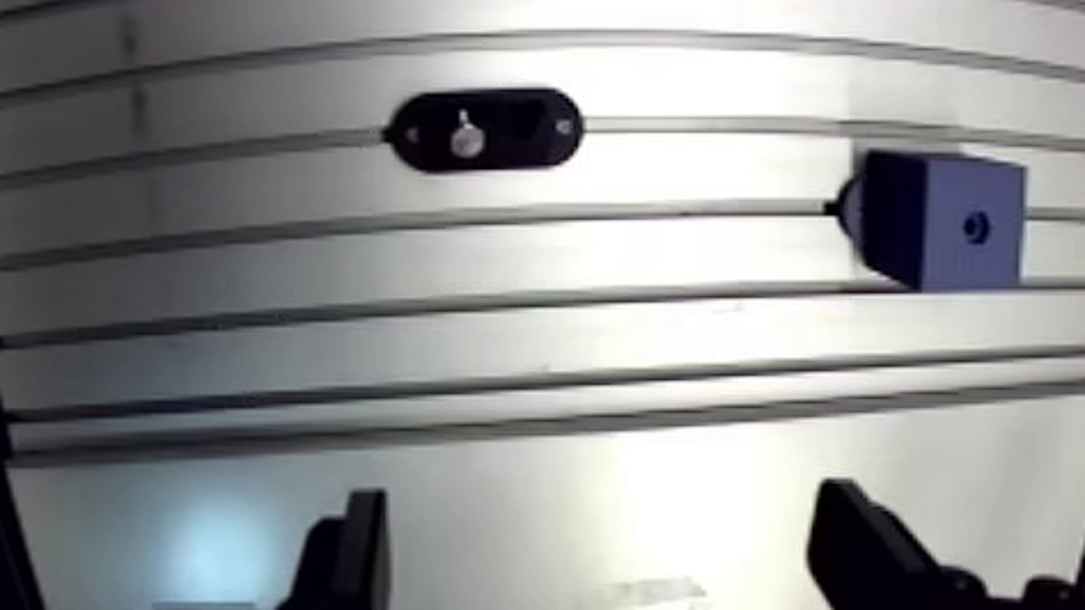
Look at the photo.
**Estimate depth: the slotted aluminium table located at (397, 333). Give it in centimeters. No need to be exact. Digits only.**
51

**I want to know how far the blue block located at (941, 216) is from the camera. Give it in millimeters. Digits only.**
422

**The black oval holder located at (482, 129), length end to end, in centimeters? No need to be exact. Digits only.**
11

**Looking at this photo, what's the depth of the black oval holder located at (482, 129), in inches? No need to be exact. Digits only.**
18

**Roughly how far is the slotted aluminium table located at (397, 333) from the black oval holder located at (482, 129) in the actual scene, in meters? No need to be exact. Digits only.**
0.13

